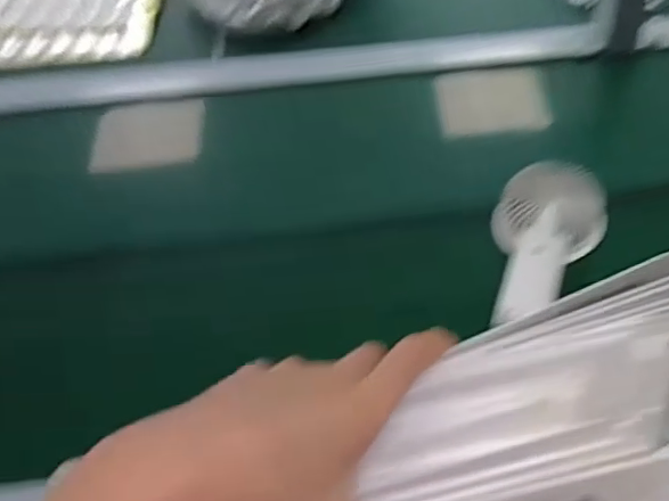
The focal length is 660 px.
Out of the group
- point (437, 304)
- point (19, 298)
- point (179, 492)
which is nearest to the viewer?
point (179, 492)

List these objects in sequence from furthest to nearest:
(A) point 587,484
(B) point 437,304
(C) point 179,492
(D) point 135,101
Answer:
(D) point 135,101
(B) point 437,304
(A) point 587,484
(C) point 179,492

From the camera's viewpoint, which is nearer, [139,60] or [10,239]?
[10,239]

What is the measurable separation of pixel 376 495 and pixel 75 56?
2.155 ft

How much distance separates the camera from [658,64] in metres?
0.67

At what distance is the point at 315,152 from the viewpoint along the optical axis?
0.93 m

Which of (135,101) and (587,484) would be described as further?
(135,101)

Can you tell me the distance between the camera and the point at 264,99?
88.4 centimetres

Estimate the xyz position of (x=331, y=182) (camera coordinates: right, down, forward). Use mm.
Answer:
(0, -91, 937)

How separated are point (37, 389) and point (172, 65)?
0.37 m

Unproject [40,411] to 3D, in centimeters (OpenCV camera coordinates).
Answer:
(-23.8, 13.6, 58.8)

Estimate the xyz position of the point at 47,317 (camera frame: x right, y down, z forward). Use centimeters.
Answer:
(-23.8, 5.9, 61.0)

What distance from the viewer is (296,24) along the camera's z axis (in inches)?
29.61

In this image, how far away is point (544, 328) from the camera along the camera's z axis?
340mm

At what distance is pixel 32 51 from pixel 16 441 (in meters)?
0.44

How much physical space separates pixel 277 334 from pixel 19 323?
33.8 centimetres

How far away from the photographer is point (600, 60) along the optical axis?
0.70 m

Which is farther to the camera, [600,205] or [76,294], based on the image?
[76,294]

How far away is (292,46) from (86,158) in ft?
0.84

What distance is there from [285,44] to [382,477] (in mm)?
611

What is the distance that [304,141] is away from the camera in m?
0.92

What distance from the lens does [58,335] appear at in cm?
61.9

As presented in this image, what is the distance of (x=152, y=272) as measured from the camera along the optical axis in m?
0.74
